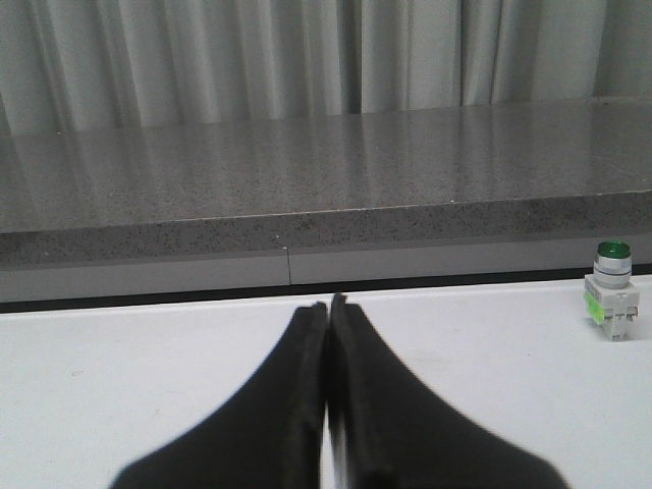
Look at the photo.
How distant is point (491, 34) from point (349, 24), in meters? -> 0.297 meters
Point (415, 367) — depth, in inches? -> 16.5 inches
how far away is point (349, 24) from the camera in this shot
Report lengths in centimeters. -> 108.0 centimeters
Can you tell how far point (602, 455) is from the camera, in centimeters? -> 32.2 centimeters
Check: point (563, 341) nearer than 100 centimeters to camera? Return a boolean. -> true
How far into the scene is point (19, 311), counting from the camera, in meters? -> 0.551 meters
